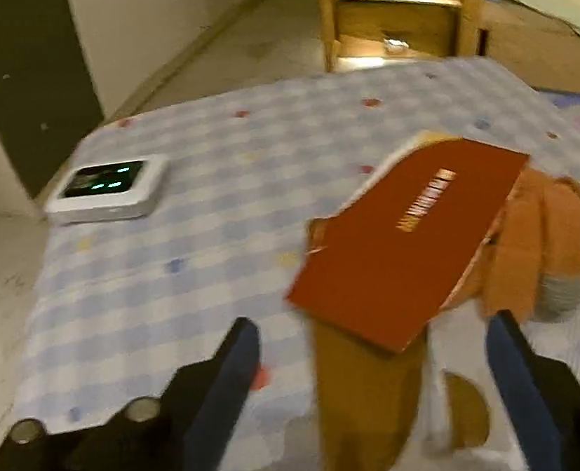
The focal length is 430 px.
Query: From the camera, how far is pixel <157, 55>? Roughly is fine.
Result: It's roughly 141 centimeters from the lens.
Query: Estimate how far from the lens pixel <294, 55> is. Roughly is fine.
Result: Somewhere near 152 centimeters.
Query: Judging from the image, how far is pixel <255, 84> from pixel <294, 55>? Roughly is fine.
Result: ~26 centimeters
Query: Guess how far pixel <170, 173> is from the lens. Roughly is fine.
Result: 32 centimeters.
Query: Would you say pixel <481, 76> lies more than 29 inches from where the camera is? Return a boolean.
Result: false
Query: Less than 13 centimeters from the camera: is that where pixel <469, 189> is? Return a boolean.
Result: false
